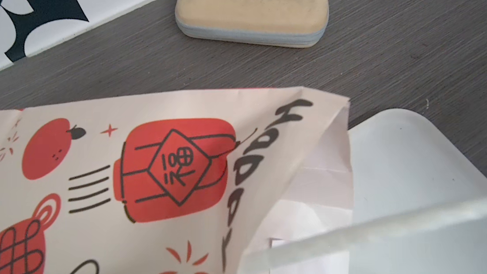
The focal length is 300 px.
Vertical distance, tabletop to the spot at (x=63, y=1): 2.3 centimeters
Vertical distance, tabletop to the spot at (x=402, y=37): 0.0 centimeters
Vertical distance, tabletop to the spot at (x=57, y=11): 1.5 centimeters
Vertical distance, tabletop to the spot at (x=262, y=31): 3.0 centimeters
